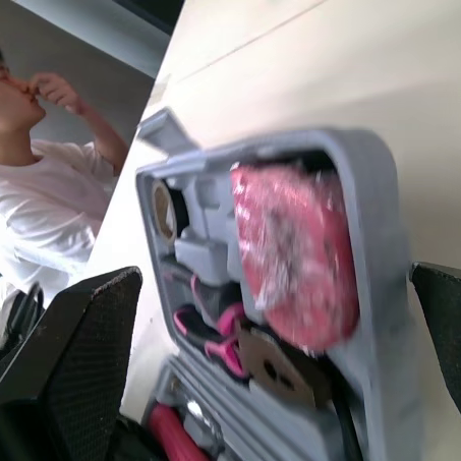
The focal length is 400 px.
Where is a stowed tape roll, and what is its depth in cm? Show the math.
Location: (168, 204)
Endpoints: (165, 185), (175, 240)
Size in pixels = √((175 - 165)² + (240 - 185)²) = 56 px
True size ≈ 3.0 cm
Depth = focal length · true size / size in pixels = 400 · 3.0 / 56 = 21.4 cm
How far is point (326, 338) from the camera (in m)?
0.10
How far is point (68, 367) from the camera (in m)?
0.06
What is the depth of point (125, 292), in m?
0.09
